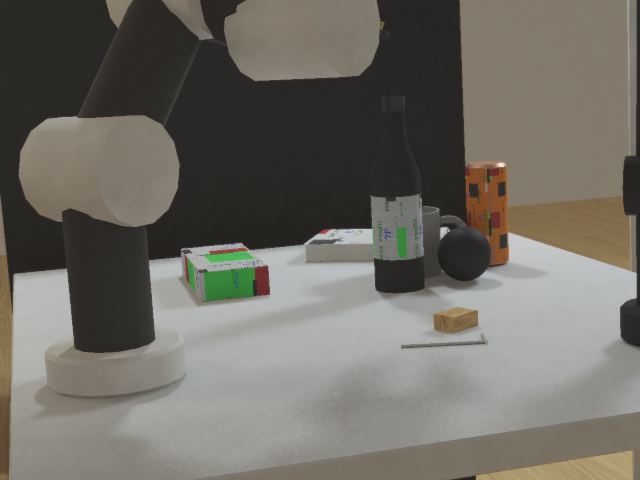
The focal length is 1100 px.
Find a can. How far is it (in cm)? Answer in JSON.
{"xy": [489, 206], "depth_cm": 141.4}
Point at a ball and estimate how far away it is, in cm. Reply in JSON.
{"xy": [464, 253], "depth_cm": 131.7}
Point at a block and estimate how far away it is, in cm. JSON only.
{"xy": [455, 319], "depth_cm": 110.4}
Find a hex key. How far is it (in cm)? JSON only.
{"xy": [447, 343], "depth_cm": 105.7}
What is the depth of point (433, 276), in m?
1.387
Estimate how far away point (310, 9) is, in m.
0.926
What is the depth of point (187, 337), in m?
1.149
